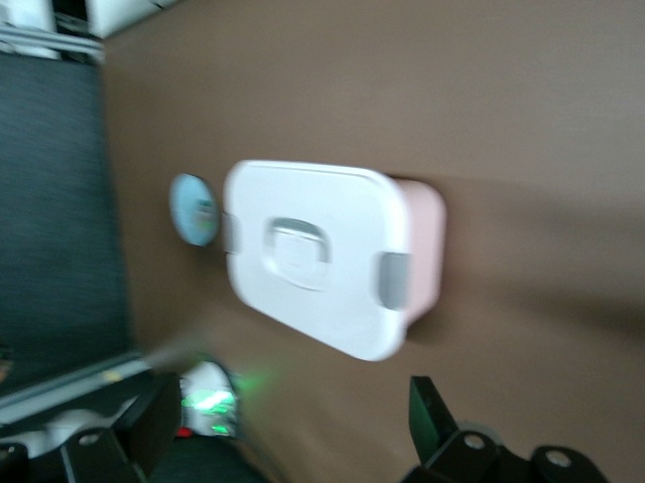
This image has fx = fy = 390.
Q: closer to camera: point <139, 290> or point <448, 287>? Reply in plain English.
A: Should be point <448, 287>.
Q: Guess how far point <60, 148> is from the lens. Reply in plain English.
A: Depth: 135 cm.
Q: Point <80, 376>: how much farther than point <420, 229>? Reply in plain English.
A: About 102 cm further away.
Q: Along the viewing direction, how far away is point <40, 131>? Reply in plain English.
A: 130 cm from the camera.
